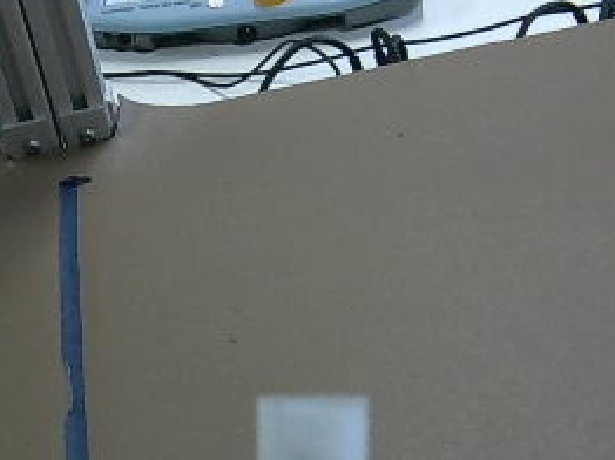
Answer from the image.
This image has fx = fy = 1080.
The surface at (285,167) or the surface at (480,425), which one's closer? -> the surface at (480,425)
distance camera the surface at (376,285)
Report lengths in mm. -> 509mm
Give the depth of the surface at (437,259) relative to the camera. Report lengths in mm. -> 519mm
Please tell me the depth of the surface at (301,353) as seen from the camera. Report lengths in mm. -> 478mm
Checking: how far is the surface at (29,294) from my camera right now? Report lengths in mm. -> 532mm
